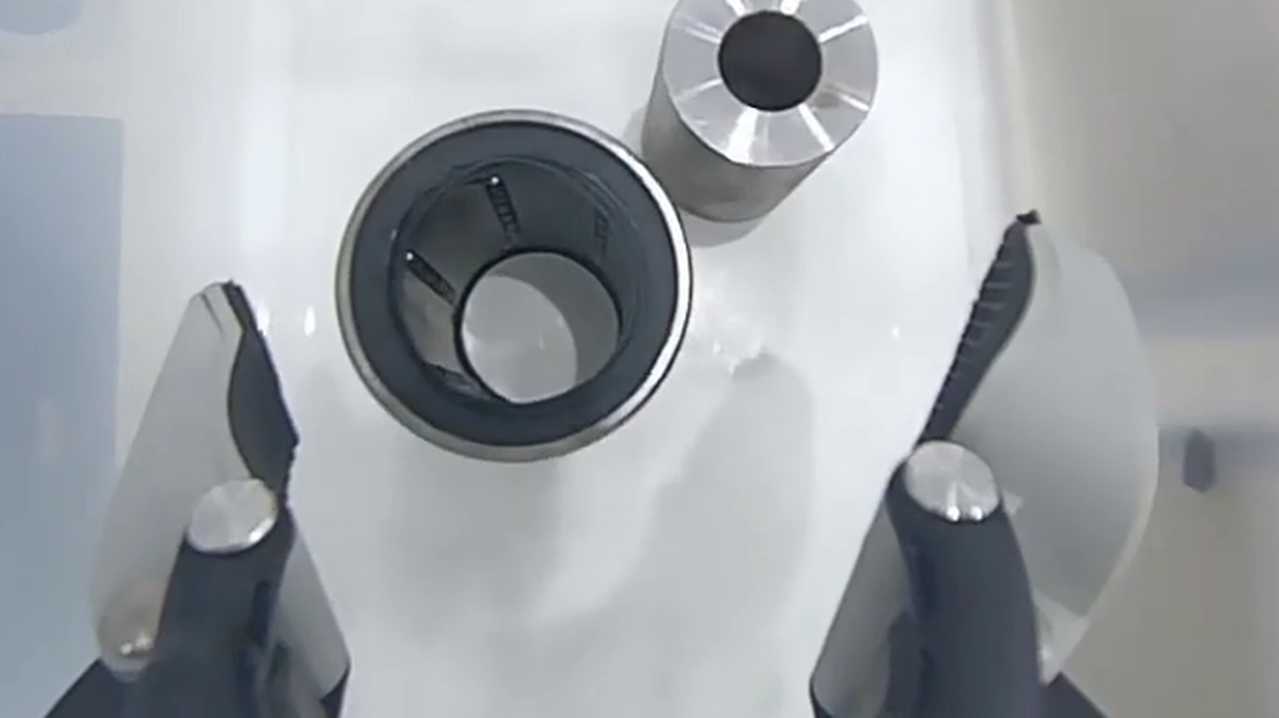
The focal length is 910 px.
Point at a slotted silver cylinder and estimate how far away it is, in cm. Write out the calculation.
Pixel: (764, 91)
Edge pixels: (679, 3), (820, 164)
Apparent span = √((820 − 679)² + (164 − 3)²) = 214 px
Real span ≈ 3.7 cm
Depth = focal length × real span ÷ apparent span = 910 × 3.7 ÷ 214 = 15.7 cm
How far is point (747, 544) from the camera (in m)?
0.194
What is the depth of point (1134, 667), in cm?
16.2
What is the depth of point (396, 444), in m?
0.194
